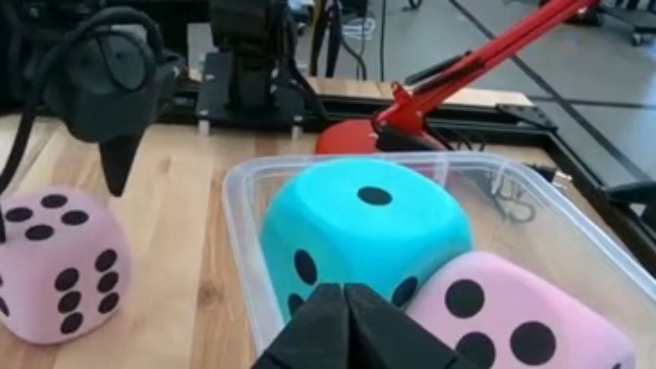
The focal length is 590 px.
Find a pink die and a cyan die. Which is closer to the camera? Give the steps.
Pink die: at (54, 274), depth ≈ 35.6 cm
Cyan die: at (364, 224), depth ≈ 26.1 cm
Depths: 26.1 < 35.6
Answer: cyan die
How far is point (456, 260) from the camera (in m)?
0.262
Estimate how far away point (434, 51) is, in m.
3.346
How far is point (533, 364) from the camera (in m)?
0.223
